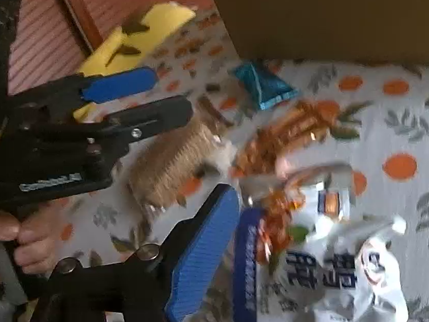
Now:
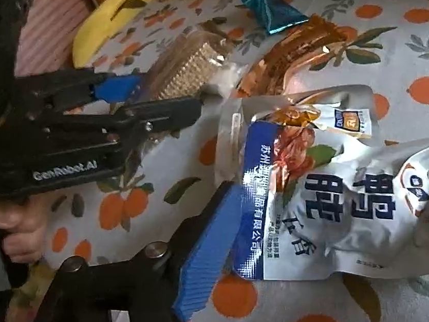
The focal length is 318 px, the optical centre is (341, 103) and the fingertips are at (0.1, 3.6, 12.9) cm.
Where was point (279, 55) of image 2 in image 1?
[271, 139]
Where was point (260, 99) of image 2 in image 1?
[255, 179]
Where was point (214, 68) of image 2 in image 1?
[211, 147]
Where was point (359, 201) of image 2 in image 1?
[329, 275]
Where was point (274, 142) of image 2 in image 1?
[259, 222]
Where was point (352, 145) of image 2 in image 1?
[322, 224]
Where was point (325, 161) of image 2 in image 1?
[301, 238]
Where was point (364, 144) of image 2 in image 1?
[334, 223]
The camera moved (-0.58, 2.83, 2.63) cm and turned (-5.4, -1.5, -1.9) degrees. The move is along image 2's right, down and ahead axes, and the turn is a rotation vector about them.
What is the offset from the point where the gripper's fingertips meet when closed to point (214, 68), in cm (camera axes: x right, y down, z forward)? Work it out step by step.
Same point in image 1: (211, 147)
Lens distortion: too large to triangulate
Depth by eye: about 17.9 cm
Right of the camera: about -7.6 cm
Down from the camera: about -2.1 cm
Offset = (right, down, depth) - fingertips = (-7.6, -2.1, 17.9) - (0.1, 3.6, 12.9) = (-7.7, -5.7, 5.0) cm
Would closing now pinch that exact spot? no
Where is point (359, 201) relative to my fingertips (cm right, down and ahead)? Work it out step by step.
Same point in image 1: (329, 275)
Lens distortion: too large to triangulate
Depth by eye: about 10.6 cm
Right of the camera = (x - centre x) * depth / focal length = (359 - 341) * 10.6 / 318 = 0.6 cm
Down from the camera = (y - centre y) * depth / focal length = (201 - 103) * 10.6 / 318 = 3.3 cm
Offset = (right, down, depth) - fingertips = (0.6, 3.3, 10.6) - (0.1, 3.6, 12.9) = (0.5, -0.3, -2.3) cm
Would closing now pinch that exact spot? yes
